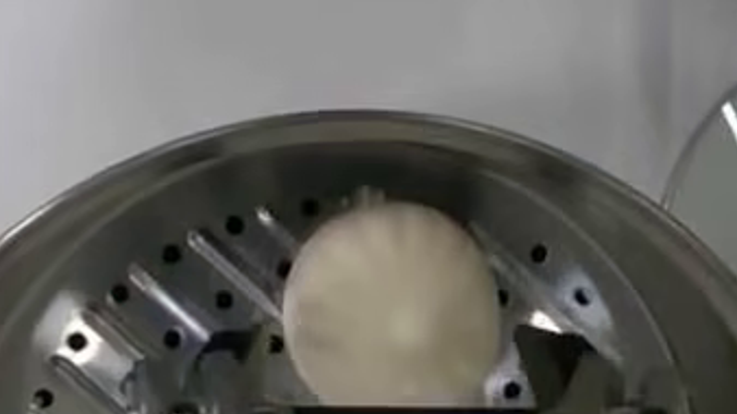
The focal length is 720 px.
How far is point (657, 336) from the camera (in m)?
0.27
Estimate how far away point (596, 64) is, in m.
0.44
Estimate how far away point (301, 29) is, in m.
0.42
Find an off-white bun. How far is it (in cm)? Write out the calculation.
Pixel: (389, 306)
Edges: (284, 303), (496, 303)
Size in the image = 496 - 284 = 212 px
Actual size ≈ 7.1 cm
Distance from the camera = focal length × actual size / size in the image = 720 × 7.1 / 212 = 24.1 cm
